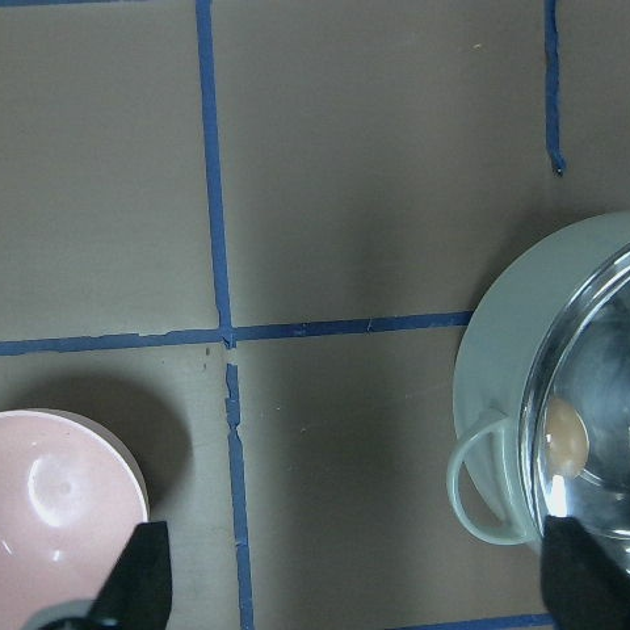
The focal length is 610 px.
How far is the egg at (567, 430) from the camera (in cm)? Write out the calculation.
True span ≈ 5.1 cm
Edge pixels: (567, 402), (567, 478)
Apparent span = 478 − 402 = 76 px
Depth = focal length × true span / apparent span = 610 × 5.1 / 76 = 40.9 cm
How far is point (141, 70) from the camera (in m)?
0.421
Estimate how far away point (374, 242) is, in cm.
43.9
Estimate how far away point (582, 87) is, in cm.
43.4
